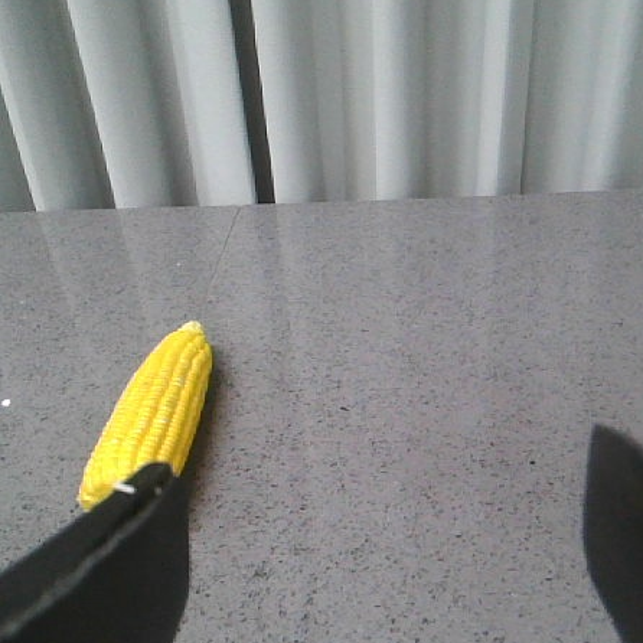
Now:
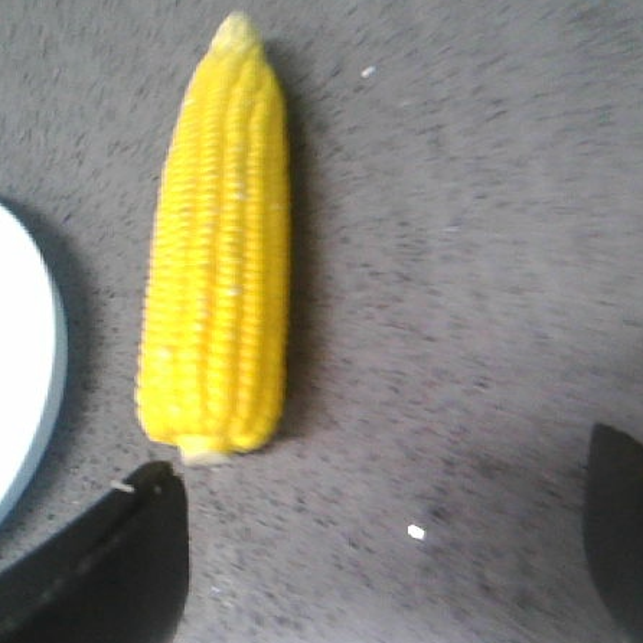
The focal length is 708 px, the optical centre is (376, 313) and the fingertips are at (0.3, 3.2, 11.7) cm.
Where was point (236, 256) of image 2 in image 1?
[170, 408]
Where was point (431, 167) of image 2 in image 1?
[293, 407]
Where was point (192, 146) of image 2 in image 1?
[157, 361]
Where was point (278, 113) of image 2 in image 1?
[209, 364]
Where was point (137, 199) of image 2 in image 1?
[98, 411]
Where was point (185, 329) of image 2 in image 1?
[129, 432]
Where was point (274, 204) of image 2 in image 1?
[196, 397]
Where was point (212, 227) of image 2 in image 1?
[160, 392]
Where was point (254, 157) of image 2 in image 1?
[192, 373]
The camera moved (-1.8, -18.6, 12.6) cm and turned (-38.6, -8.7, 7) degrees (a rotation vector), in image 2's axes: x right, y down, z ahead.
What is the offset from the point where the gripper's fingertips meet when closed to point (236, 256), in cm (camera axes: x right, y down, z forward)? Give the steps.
Match in image 1: (170, 408)
Lens distortion: small
With the camera's turn undone = (170, 408) rotated by (38.6, 8.7, -7) degrees = (248, -83)
Disparity in y = -83 − 256 = -339 px
Pixels from centre = -83 − 313 = -396 px
Depth = (focal length × move down − pixels from centre × move ahead) ÷ disparity = (708 × (-18.6) − (-396) × 12.6) ÷ (-339) = (-13168.8 − (-4989.6)) ÷ (-339) = -8179.2 ÷ (-339) = 24.1 cm
Right of the camera = (x − centre x) × depth ÷ focal length = (236 − 376) × 24.1 ÷ 708 = -4.8 cm
Down from the camera = (y − centre y) × depth ÷ focal length = (256 − 313) × 24.1 ÷ 708 = -1.9 cm
From the fingertips = (right, down, depth) − fingertips = (-4.8, -1.9, 24.1) − (0.3, 3.2, 11.7) = (-5.1, -5.1, 12.4) cm
Between the fingers? no
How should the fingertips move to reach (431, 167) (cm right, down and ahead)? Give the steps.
Match in image 1: (293, 407)
Lens distortion: small
With the camera's turn undone = (293, 407) rotated by (38.6, 8.7, -7) degrees = (381, -107)
Disparity in y = -107 − 167 = -274 px
Pixels from centre = -107 − 313 = -420 px
Depth = (focal length × move down − pixels from centre × move ahead) ÷ disparity = (708 × (-18.6) − (-420) × 12.6) ÷ (-274) = (-13168.8 − (-5292)) ÷ (-274) = -7876.8 ÷ (-274) = 28.7 cm
Right of the camera = (x − centre x) × depth ÷ focal length = (431 − 376) × 28.7 ÷ 708 = 2.2 cm
Down from the camera = (y − centre y) × depth ÷ focal length = (167 − 313) × 28.7 ÷ 708 = -5.9 cm
From the fingertips = (right, down, depth) − fingertips = (2.2, -5.9, 28.7) − (0.3, 3.2, 11.7) = (1.9, -9.1, 17.0) cm
Between the fingers? no
